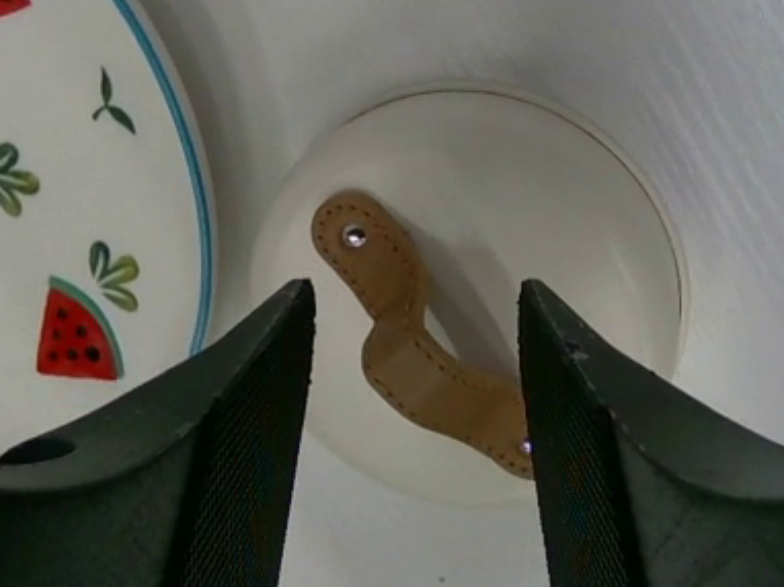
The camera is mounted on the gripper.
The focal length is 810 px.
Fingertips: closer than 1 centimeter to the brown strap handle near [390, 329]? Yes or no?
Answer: no
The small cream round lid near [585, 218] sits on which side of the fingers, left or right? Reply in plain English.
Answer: To reach the small cream round lid near [585, 218], the hand has to go right.
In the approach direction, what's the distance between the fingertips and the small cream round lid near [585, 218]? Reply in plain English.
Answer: The fingertips would draw level with the small cream round lid near [585, 218] after a forward move of 0.022 meters.
